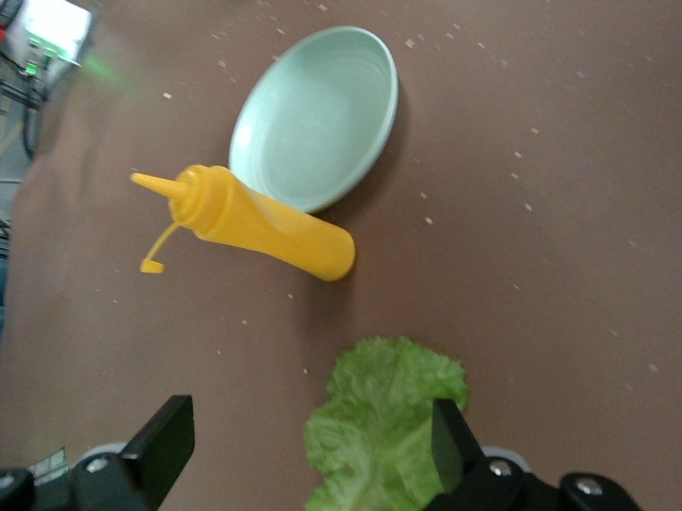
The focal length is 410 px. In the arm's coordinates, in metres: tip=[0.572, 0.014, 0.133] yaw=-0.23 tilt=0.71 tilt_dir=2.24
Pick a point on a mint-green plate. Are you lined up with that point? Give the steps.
Mint-green plate: pixel (315, 119)
Going straight down, the gripper lands at: (441, 396)
Error right in the picture ≈ -0.111 m
Error up in the picture ≈ 0.264 m
Picture right, in the arm's axes = (cos(yaw), sin(yaw)) = (cos(-0.23), sin(-0.23)) = (0.974, -0.228)
Picture up, in the arm's axes = (-sin(yaw), cos(yaw)) = (0.228, 0.974)
Move = error right × picture right + error up × picture up = -0.111 × (0.974, -0.228) + 0.264 × (0.228, 0.974) = (-0.048, 0.282) m
Goal = tip + move = (0.572, 0.014) + (-0.048, 0.282) = (0.524, 0.296) m
Distance to move = √((-0.048)² + 0.282²) = 0.286 m
Lined up (within 0.02 m)? 0.286 ≥ 0.02, so no
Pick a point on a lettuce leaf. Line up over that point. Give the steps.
Lettuce leaf: pixel (368, 439)
Going straight down, the gripper lands at: (441, 396)
Error right in the picture ≈ -0.052 m
Error up in the picture ≈ -0.028 m
Picture right, in the arm's axes = (cos(yaw), sin(yaw)) = (cos(-0.23), sin(-0.23)) = (0.974, -0.228)
Picture up, in the arm's axes = (-sin(yaw), cos(yaw)) = (0.228, 0.974)
Move = error right × picture right + error up × picture up = -0.052 × (0.974, -0.228) + (-0.028) × (0.228, 0.974) = (-0.057, -0.015) m
Goal = tip + move = (0.572, 0.014) + (-0.057, -0.015) = (0.515, -0.001) m
Distance to move = √((-0.057)² + (-0.015)²) = 0.059 m
Lined up before the move (within 0.02 m)? 0.059 ≥ 0.02, so no
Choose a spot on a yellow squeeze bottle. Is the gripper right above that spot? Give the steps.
Yellow squeeze bottle: pixel (211, 202)
Going straight down, the gripper lands at: (441, 396)
Error right in the picture ≈ -0.074 m
Error up in the picture ≈ 0.108 m
Picture right, in the arm's axes = (cos(yaw), sin(yaw)) = (cos(-0.23), sin(-0.23)) = (0.974, -0.228)
Picture up, in the arm's axes = (-sin(yaw), cos(yaw)) = (0.228, 0.974)
Move = error right × picture right + error up × picture up = -0.074 × (0.974, -0.228) + 0.108 × (0.228, 0.974) = (-0.047, 0.122) m
Goal = tip + move = (0.572, 0.014) + (-0.047, 0.122) = (0.525, 0.136) m
Distance to move = √((-0.047)² + 0.122²) = 0.131 m
Lined up (within 0.02 m)? 0.131 ≥ 0.02, so no
